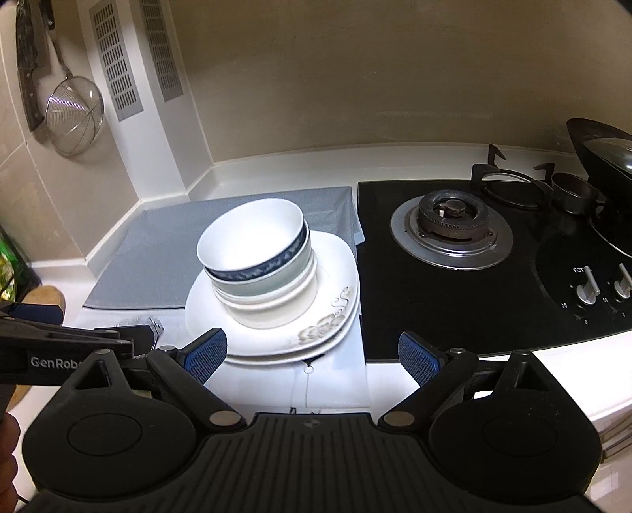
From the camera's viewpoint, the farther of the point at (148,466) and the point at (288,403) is the point at (288,403).
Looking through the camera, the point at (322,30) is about eighteen inches away.
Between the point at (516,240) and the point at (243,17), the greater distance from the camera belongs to the point at (243,17).
